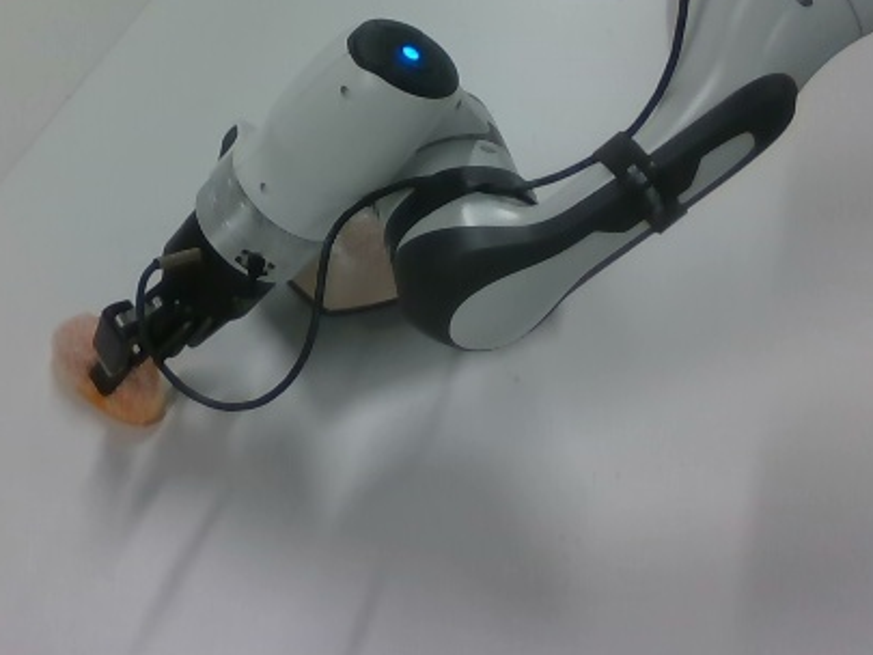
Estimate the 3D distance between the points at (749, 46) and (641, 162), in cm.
8.8
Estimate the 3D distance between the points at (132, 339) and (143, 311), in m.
0.020
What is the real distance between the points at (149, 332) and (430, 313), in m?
0.213
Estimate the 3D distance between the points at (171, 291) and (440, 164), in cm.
20.0
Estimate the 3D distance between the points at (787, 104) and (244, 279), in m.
0.346
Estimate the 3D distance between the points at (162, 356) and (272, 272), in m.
0.167
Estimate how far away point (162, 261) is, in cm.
88.3
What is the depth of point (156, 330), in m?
0.896
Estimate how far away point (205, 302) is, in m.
0.865
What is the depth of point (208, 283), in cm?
85.7
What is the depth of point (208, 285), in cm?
85.8
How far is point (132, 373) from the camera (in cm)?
98.5
